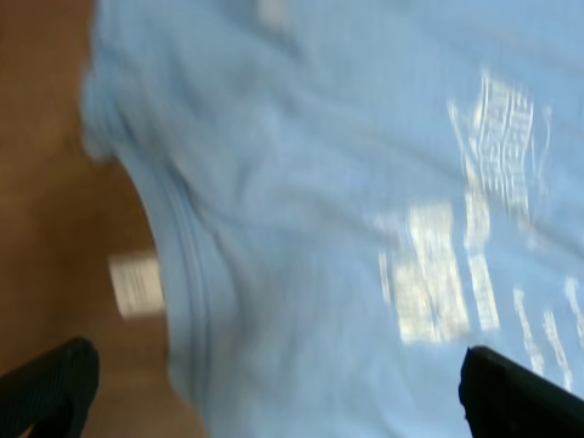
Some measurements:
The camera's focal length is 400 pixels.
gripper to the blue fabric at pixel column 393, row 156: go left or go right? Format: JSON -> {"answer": "right"}
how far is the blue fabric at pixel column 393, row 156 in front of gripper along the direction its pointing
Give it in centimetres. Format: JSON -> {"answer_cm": 14.7}
